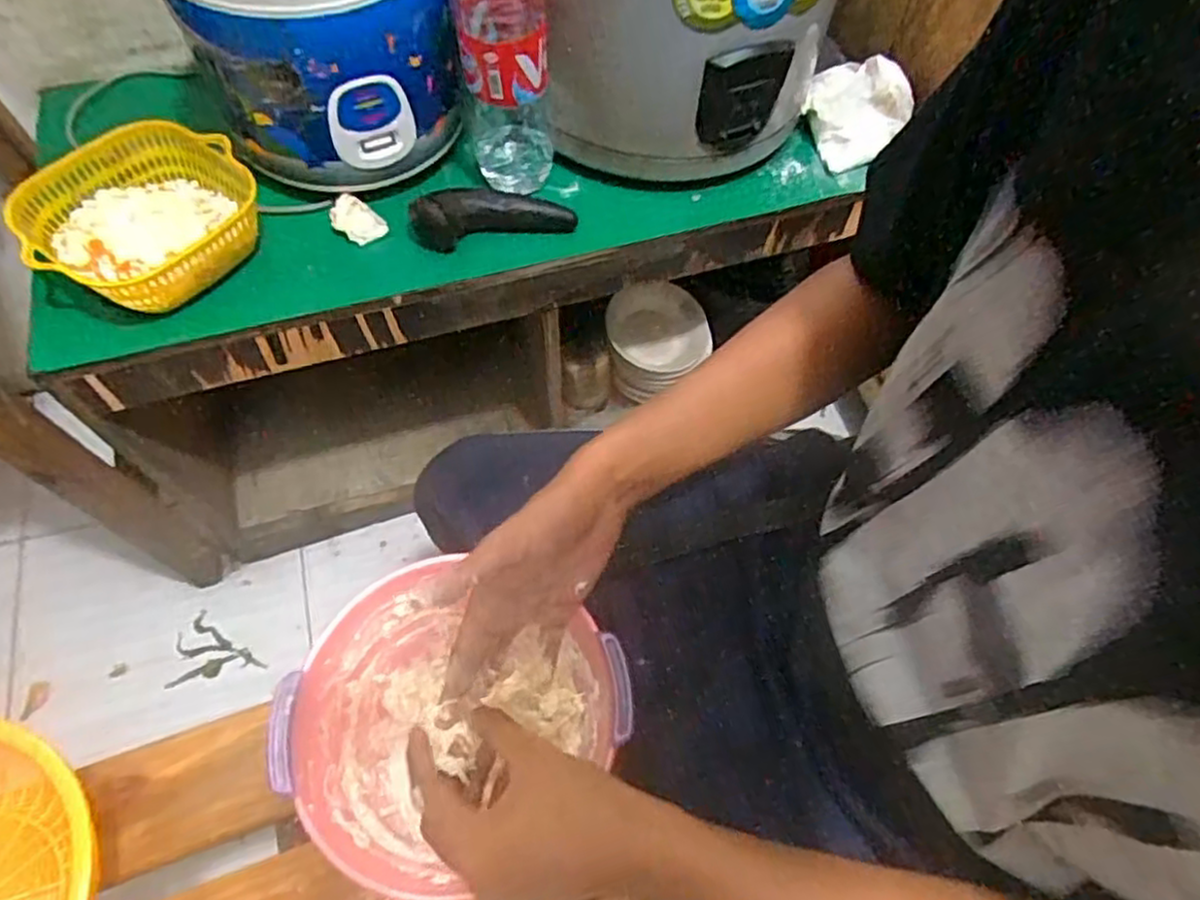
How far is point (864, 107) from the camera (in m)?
0.832
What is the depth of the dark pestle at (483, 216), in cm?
78.2
